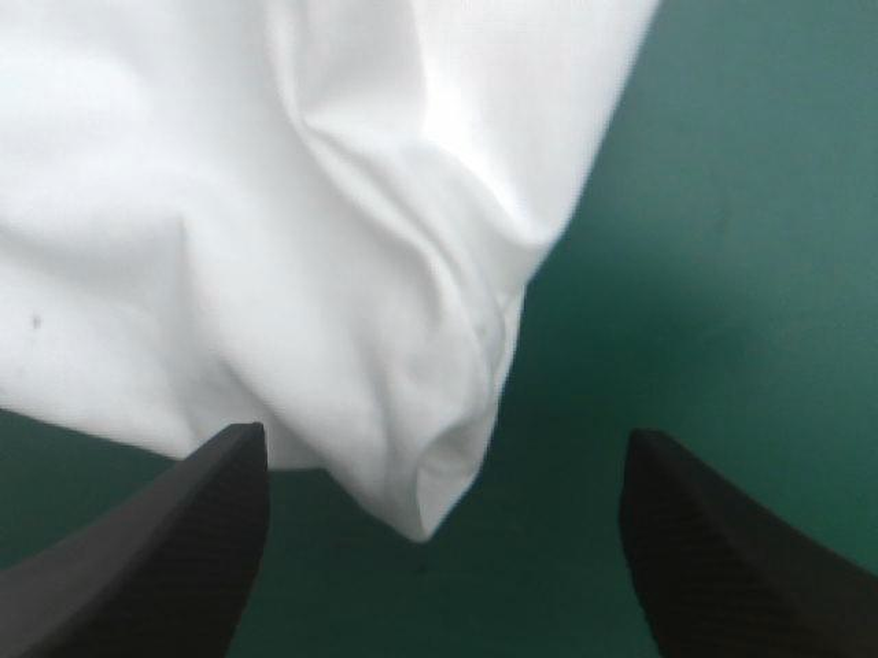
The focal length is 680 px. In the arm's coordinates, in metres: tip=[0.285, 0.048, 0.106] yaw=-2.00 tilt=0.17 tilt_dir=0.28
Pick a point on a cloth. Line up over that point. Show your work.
Cloth: at (284, 211)
Spot straight below the gripper: (452, 441)
Error right in the image: about -0.033 m
Error up in the image: about 0.044 m
Image right, in the arm's axes = (cos(yaw), sin(yaw)) = (cos(-2.00), sin(-2.00)) = (-0.416, -0.909)
Image up, in the arm's axes = (-sin(yaw), cos(yaw)) = (0.909, -0.416)
Move = error right * image right + error up * image up = -0.033 * (-0.416, -0.909) + 0.044 * (0.909, -0.416) = (0.054, 0.012) m
Goal = tip + move = (0.285, 0.048) + (0.054, 0.012) = (0.339, 0.060) m
Length of the move = sqrt(0.054^2 + 0.012^2) = 0.055 m
Already lined up (within 0.02 m)? 0.055 >= 0.02, so no
